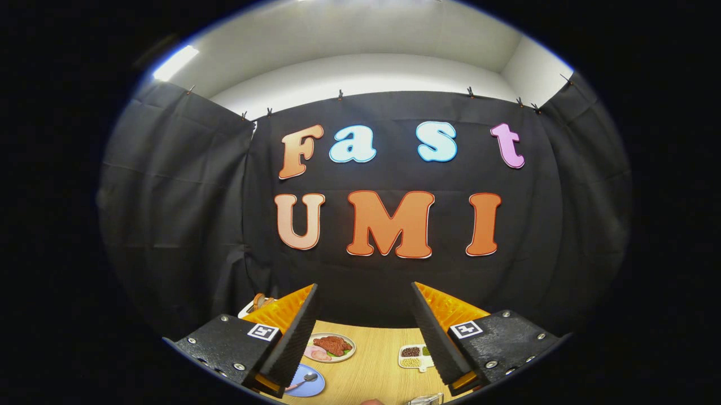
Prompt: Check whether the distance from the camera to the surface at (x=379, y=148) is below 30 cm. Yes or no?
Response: No

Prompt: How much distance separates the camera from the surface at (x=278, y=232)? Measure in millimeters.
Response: 667 mm

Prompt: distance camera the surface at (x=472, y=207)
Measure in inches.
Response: 19 in

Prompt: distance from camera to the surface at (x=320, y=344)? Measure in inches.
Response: 12 in

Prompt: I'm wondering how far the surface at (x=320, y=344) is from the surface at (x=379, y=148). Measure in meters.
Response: 0.68 m

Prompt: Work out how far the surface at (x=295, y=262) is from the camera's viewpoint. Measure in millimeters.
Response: 633 mm

